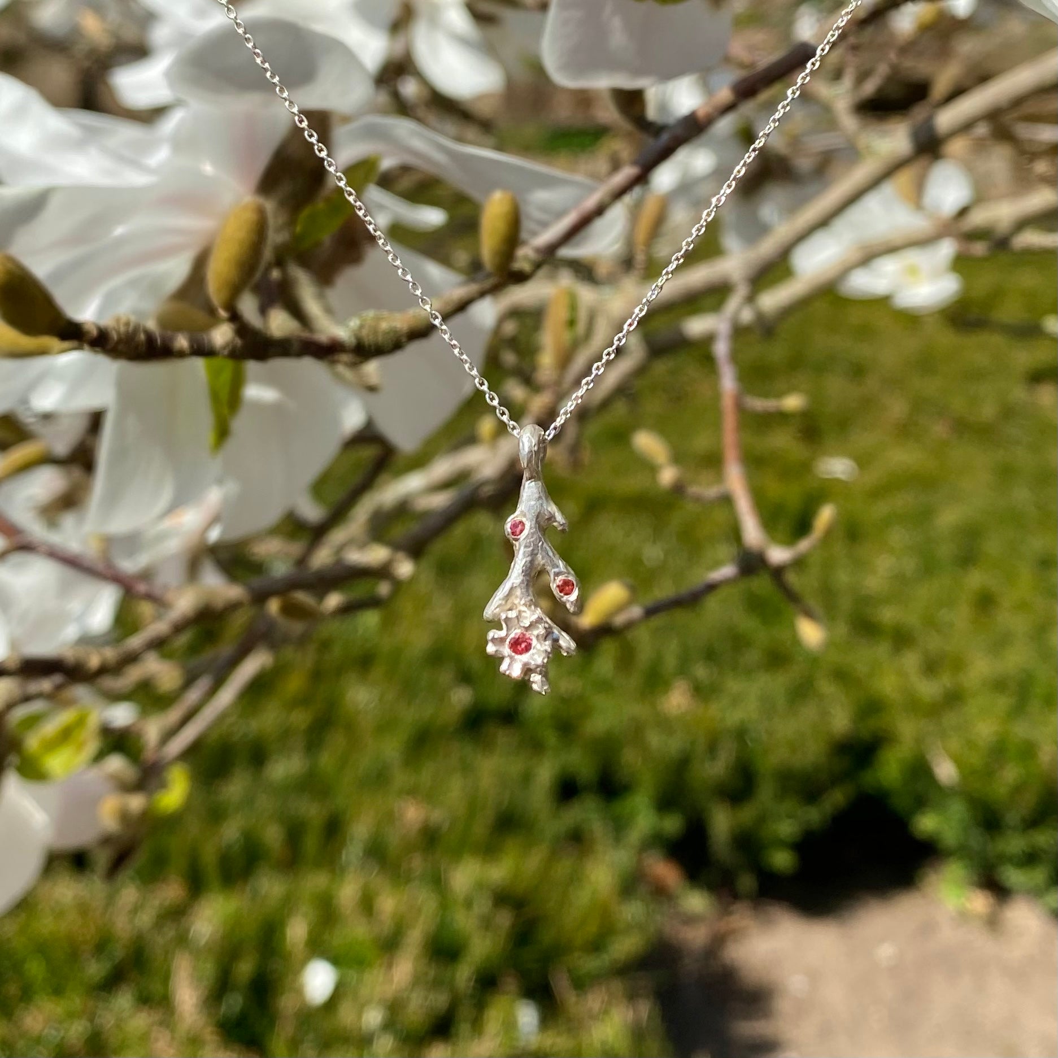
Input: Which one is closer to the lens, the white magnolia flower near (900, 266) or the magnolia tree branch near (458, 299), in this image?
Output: magnolia tree branch
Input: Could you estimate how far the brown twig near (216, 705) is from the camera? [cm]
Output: 46.4
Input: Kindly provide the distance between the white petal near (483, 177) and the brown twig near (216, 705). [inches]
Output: 7.7
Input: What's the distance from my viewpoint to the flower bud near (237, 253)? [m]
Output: 0.287
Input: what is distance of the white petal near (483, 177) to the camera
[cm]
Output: 32.9
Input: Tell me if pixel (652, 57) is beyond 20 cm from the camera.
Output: Yes.
